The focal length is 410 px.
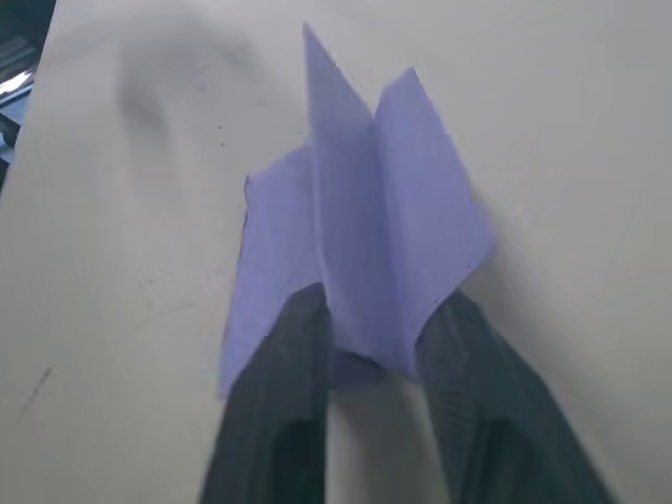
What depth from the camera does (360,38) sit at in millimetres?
214

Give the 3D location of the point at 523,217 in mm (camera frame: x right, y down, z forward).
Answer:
(55, -9, 120)

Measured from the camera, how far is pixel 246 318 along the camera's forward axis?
121mm

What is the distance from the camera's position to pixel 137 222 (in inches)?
6.77

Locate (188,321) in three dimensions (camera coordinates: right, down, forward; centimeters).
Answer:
(-4.8, 2.4, 13.4)

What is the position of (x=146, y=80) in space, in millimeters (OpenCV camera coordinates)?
(-116, -103, 250)

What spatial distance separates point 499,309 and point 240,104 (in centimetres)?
16.0

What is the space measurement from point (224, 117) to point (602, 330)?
0.179 m

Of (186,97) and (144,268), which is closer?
(144,268)

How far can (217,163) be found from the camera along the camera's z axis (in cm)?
18.0

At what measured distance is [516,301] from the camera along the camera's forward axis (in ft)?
0.350

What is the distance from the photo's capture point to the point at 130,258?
0.159 m

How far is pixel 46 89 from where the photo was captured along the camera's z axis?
0.922 ft

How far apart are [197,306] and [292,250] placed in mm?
41

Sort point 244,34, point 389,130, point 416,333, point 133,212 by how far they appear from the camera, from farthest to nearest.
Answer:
point 244,34 → point 133,212 → point 389,130 → point 416,333

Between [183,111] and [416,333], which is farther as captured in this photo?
[183,111]

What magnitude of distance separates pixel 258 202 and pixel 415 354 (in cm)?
8.6

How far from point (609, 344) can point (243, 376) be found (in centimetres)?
8.6

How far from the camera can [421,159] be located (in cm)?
11.6

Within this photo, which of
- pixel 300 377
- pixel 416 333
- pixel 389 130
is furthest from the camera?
pixel 389 130

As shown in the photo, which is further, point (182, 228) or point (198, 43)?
point (198, 43)

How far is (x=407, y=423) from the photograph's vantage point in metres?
0.091

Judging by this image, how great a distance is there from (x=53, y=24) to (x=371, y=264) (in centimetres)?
41.5
